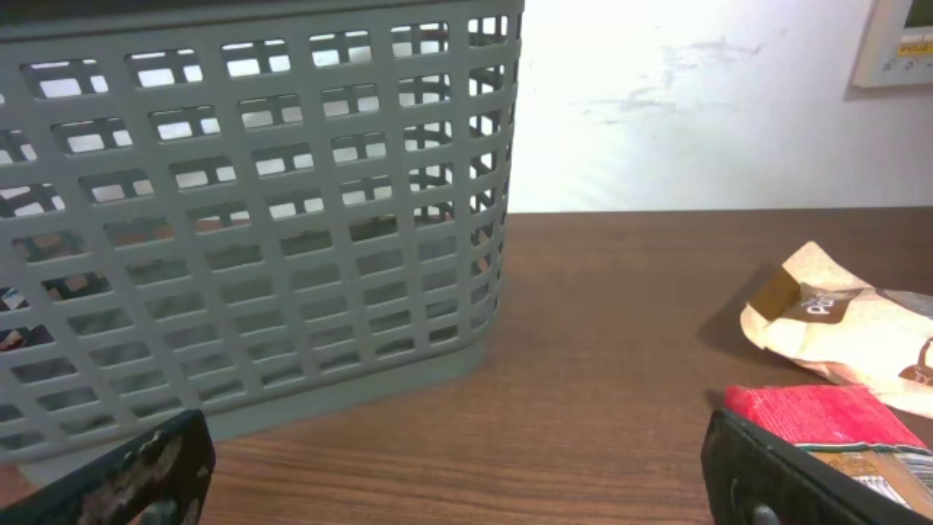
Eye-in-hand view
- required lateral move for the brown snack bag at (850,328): Right.
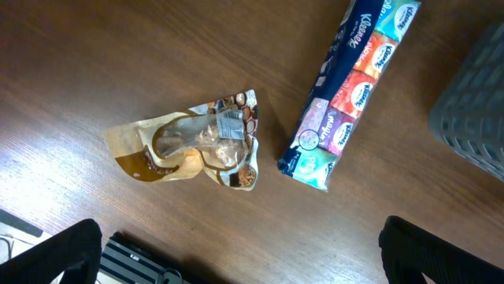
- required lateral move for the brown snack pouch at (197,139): Left.
